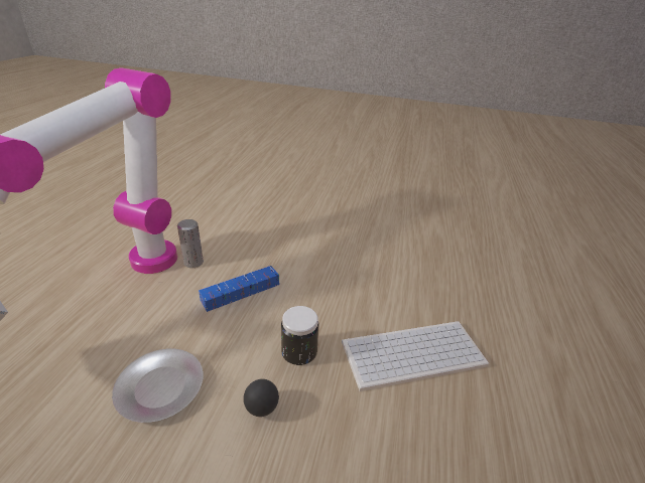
(1) What's the camera's distance to the keyboard near (411, 355)?
Solution: The keyboard near (411, 355) sits about 859 millimetres away.
(2) Estimate the depth separation of the spot at pixel (184, 302) relative to the ball near (261, 397).
Solution: It's 275 millimetres farther away.
(3) Distance of the jar near (299, 335) from the lens?
Solution: Somewhere near 790 millimetres.
(4) Distance, the plate near (157, 385) to the jar near (299, 335)?
Solution: roughly 300 millimetres
(5) Please determine how far apart the ball near (261, 397) and the keyboard near (411, 355) are.
Solution: Close to 345 millimetres.
(6) I want the one farther from the camera, the spot at pixel (427, 328) or the plate near (157, 385).
Solution: I think the spot at pixel (427, 328).
